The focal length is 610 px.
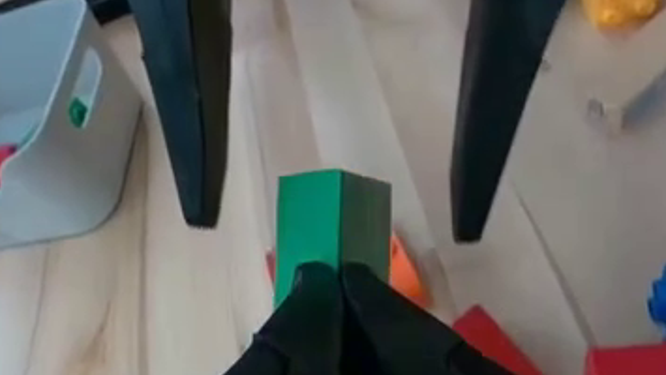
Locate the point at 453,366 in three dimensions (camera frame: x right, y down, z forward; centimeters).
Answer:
(1.3, 2.0, 6.9)

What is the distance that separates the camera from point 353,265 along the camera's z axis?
0.11 m

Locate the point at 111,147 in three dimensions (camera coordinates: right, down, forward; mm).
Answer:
(-138, -25, 367)

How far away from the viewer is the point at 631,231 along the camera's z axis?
0.27m

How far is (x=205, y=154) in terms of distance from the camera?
11.5 centimetres

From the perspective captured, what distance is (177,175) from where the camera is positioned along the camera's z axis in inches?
4.57

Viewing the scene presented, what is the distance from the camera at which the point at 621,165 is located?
292 mm

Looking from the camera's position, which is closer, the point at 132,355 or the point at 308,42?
the point at 132,355

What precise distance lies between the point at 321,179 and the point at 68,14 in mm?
331

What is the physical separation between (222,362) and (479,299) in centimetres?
12.5

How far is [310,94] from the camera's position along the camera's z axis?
1.239 ft

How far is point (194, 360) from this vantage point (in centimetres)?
29.6

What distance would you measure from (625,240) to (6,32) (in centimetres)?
38.9

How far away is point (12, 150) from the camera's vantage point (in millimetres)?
412

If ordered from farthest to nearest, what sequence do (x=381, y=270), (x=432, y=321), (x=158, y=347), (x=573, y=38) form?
(x=573, y=38)
(x=158, y=347)
(x=381, y=270)
(x=432, y=321)

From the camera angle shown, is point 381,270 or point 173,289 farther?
point 173,289

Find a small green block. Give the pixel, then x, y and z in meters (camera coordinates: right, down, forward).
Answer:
(333, 222), at (0.000, 0.006, 0.114)

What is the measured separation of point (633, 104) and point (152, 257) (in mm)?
259
